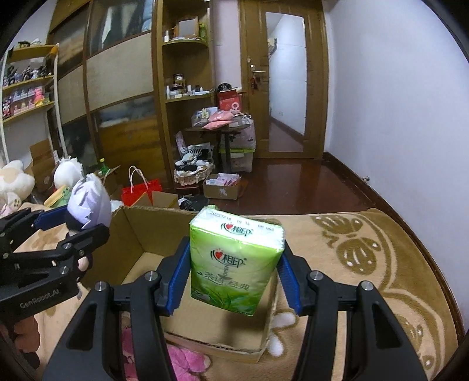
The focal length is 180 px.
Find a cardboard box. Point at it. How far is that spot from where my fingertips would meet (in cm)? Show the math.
Where the fingertips would meet: pixel (235, 244), depth ~ 12.9 cm
Cardboard box: pixel (228, 192), depth ~ 119.6 cm
Ahead = object depth - fingertip depth = 119.6 - 12.9 = 106.7 cm
Right of the fingertips ~ -3.6 cm
Down from the fingertips ~ -5.1 cm
Distance = sqrt(ahead**2 + right**2 + down**2) = sqrt(106.7**2 + (-3.6)**2 + (-5.1)**2) = 106.9 cm
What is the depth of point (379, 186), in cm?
103.9
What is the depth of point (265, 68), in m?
1.42
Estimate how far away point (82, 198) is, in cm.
11.6
